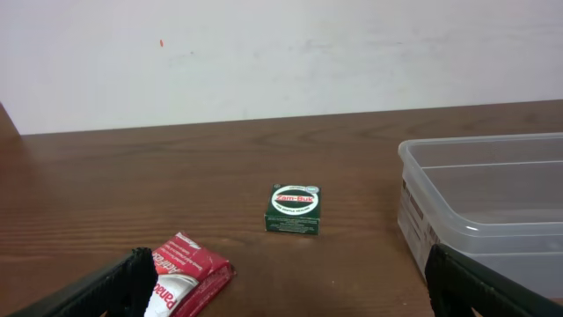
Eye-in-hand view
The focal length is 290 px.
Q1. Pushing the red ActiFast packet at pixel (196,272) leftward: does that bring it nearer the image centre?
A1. no

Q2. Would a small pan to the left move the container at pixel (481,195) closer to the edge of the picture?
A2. yes

